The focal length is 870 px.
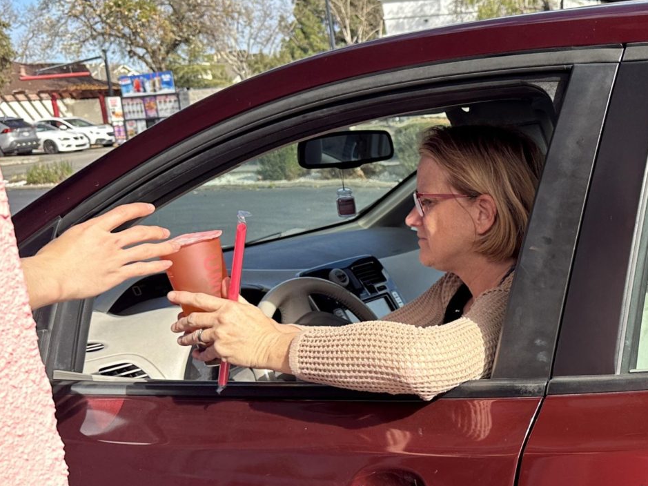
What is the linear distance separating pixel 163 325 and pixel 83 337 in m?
0.50

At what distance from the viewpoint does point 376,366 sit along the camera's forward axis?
1493 mm

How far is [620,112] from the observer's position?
1.42 m

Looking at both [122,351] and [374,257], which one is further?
[374,257]

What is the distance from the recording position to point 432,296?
2.18 metres

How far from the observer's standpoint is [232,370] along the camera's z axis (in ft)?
7.16

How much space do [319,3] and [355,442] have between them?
44963 millimetres

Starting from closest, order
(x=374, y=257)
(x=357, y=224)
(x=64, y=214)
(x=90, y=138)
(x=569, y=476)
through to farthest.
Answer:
(x=569, y=476) < (x=64, y=214) < (x=374, y=257) < (x=357, y=224) < (x=90, y=138)

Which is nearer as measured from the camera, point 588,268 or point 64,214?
point 588,268

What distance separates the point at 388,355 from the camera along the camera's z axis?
148cm

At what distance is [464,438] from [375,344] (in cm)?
23

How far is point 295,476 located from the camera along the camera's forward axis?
149 cm

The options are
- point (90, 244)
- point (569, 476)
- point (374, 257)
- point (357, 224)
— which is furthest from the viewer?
point (357, 224)

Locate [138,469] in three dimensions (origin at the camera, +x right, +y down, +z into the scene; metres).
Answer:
(-0.35, 0.43, 1.63)

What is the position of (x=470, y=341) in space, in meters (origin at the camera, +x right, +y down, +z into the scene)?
(0.26, 0.18, 1.55)

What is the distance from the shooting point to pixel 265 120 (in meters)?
1.71

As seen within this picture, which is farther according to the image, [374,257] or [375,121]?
[374,257]

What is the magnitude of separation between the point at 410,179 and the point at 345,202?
44cm

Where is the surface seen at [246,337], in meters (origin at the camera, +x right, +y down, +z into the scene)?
(-0.15, 0.19, 1.73)

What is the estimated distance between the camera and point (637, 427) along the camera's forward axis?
1300mm

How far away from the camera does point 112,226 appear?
1581mm

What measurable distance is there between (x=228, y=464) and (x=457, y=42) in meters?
0.86

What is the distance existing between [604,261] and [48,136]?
34640mm
